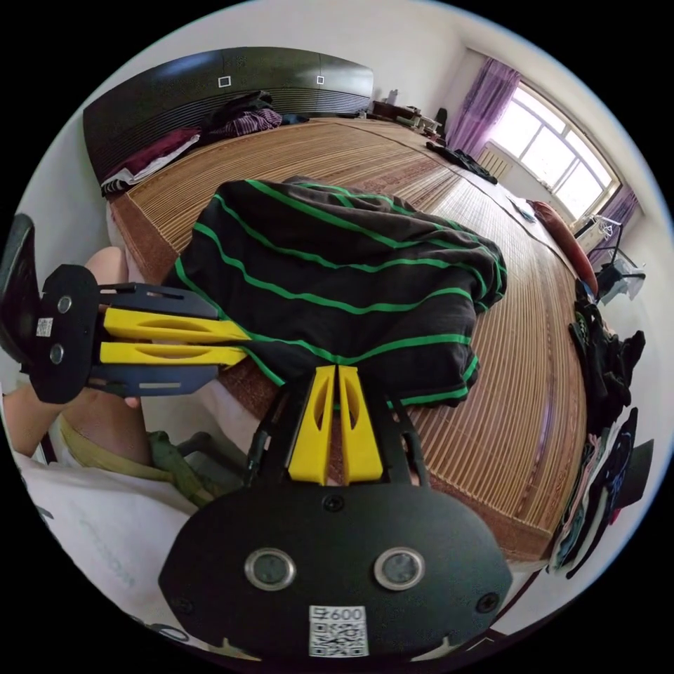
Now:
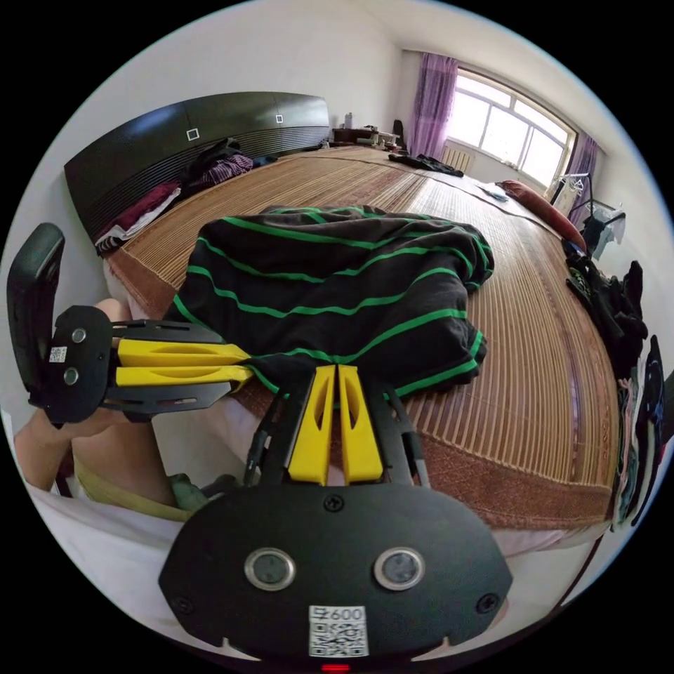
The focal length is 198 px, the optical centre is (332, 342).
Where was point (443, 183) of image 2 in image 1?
[476, 187]
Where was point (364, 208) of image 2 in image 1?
[394, 199]
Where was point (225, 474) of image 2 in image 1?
[201, 431]
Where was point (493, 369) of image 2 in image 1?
[476, 399]
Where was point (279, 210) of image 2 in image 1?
[305, 183]
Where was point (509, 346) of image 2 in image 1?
[500, 376]
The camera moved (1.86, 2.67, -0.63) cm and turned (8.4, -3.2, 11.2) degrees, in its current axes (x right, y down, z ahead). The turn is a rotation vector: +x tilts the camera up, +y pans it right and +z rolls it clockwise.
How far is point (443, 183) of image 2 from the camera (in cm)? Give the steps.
In image 1: (476, 187)
Lens distortion: too large to triangulate
Estimated depth ~ 66.8 cm
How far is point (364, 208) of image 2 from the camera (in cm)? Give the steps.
In image 1: (394, 199)
Lens distortion: too large to triangulate
Estimated depth ~ 30.9 cm
